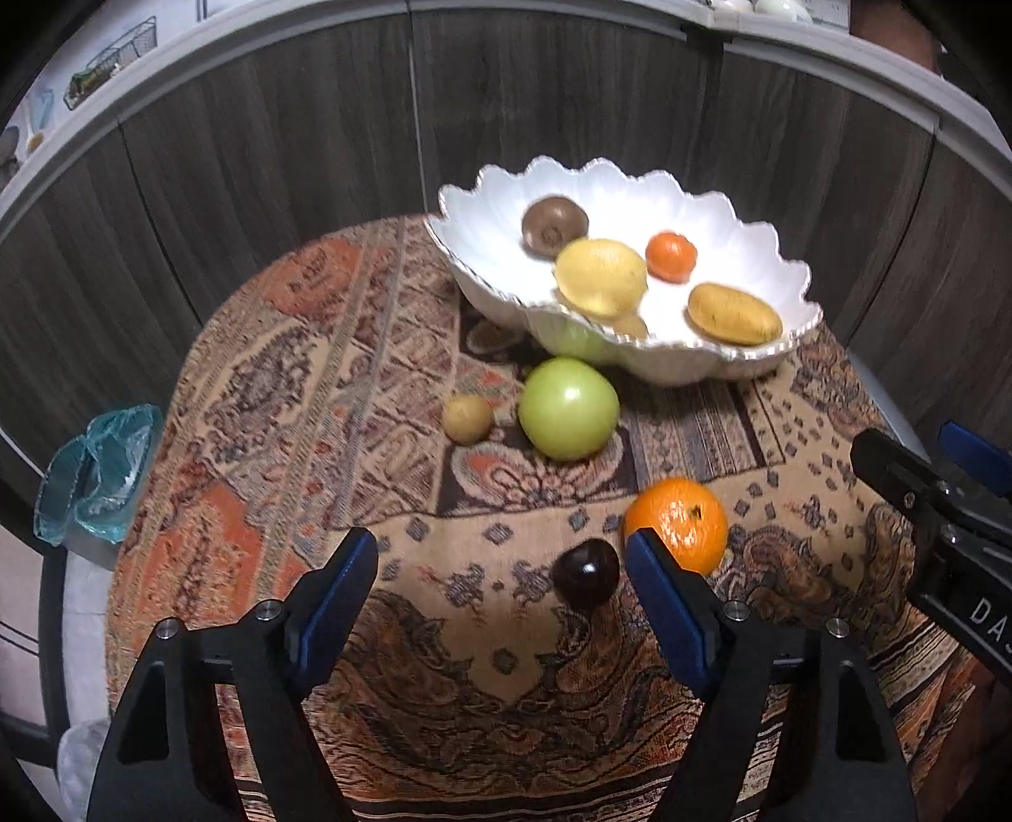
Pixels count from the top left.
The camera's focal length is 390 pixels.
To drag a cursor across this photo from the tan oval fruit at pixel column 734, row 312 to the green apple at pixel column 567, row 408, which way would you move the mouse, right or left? left
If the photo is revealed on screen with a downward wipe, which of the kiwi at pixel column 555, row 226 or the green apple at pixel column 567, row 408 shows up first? the kiwi
